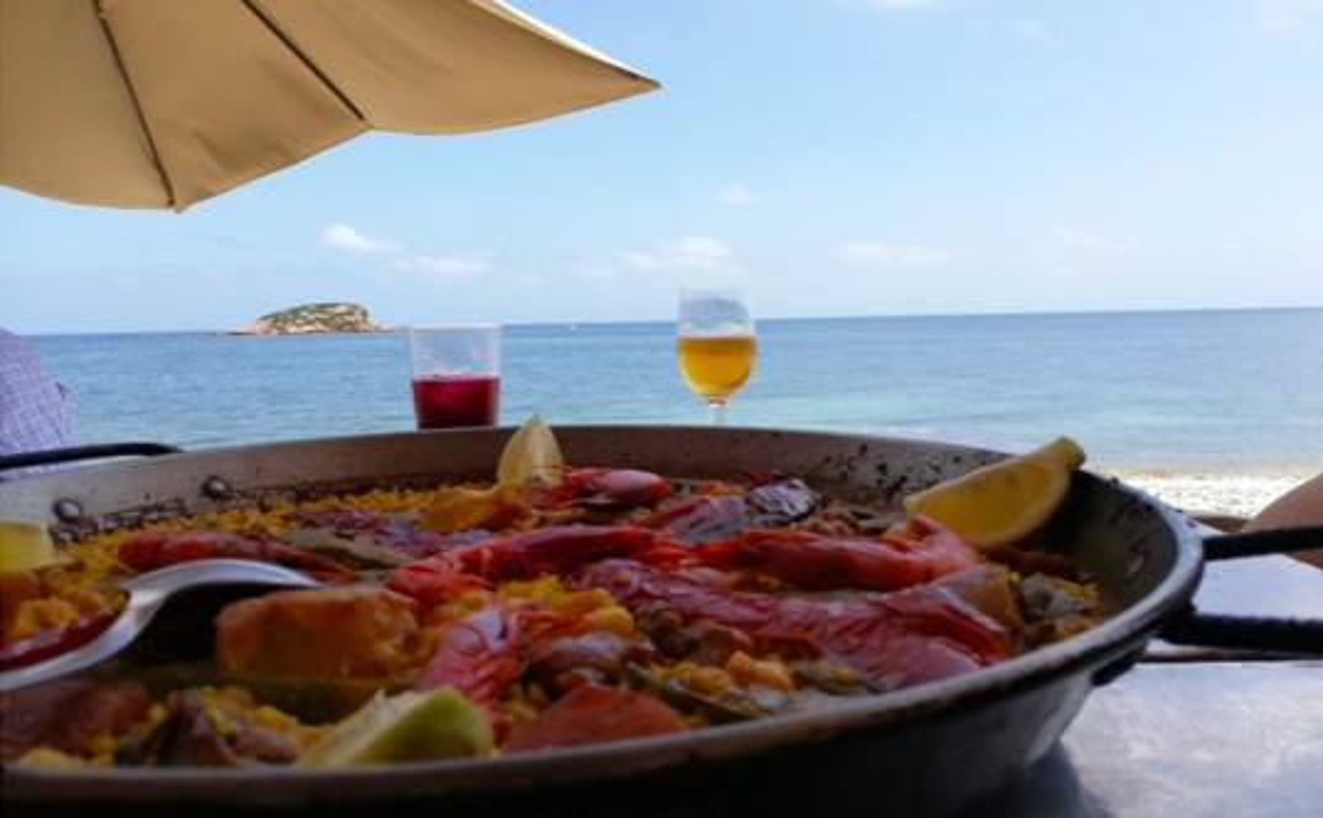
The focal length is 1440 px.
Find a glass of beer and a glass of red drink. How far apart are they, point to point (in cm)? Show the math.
Glass of beer: at (715, 346), depth ≈ 109.8 cm
Glass of red drink: at (457, 373), depth ≈ 107.6 cm
Offset in the image plane ≈ 19.5 cm
Depth offset = 109.8 − 107.6 = 2.2 cm
Distance = √(offset in the image plane² + depth offset²) = √(19.5² + 2.2²) = 19.6 cm
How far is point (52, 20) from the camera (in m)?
1.619
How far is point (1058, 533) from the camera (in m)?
0.802
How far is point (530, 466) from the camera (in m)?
0.938
